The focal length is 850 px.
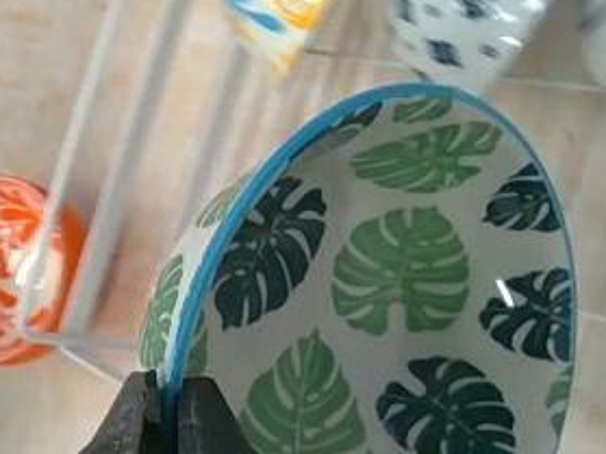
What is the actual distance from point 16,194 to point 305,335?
0.357 metres

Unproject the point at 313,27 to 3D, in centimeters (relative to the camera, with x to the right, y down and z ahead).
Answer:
(0.3, -7.6, 33.0)

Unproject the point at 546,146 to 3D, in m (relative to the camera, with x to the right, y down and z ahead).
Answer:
(0.107, -0.035, 0.398)

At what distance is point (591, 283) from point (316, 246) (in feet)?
0.683

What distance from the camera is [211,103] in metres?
0.514

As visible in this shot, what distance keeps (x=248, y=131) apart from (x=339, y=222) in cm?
29.6

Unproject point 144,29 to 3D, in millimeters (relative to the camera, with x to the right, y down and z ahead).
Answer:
(-105, -130, 559)

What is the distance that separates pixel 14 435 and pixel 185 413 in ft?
1.595

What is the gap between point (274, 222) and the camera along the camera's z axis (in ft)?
0.628

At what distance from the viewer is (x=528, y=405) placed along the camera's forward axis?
0.223 meters

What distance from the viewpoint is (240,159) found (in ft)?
1.617

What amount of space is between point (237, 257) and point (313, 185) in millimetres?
25

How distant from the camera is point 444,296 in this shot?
226 mm

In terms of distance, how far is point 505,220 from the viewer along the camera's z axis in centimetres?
21.8

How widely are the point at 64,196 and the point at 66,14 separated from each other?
0.139 m

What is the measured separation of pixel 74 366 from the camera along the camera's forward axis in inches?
21.13

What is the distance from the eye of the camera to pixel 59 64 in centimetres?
60.2

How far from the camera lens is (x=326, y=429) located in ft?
0.677

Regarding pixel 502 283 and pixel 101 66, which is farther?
pixel 101 66
